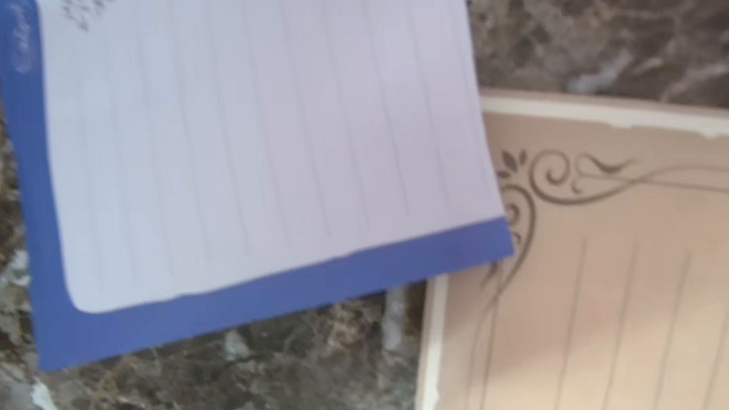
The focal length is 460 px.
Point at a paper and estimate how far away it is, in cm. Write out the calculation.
Pixel: (265, 137)
Edges: (45, 89), (463, 11)
Size in the image = sqrt((463 - 45)^2 + (89 - 11)^2) = 425 px
Actual size ≈ 10.9 cm
Distance = focal length * actual size / size in the image = 460 * 10.9 / 425 = 11.8 cm
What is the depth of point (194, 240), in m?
0.121
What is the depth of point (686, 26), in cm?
10.4
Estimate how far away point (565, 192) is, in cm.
11.3
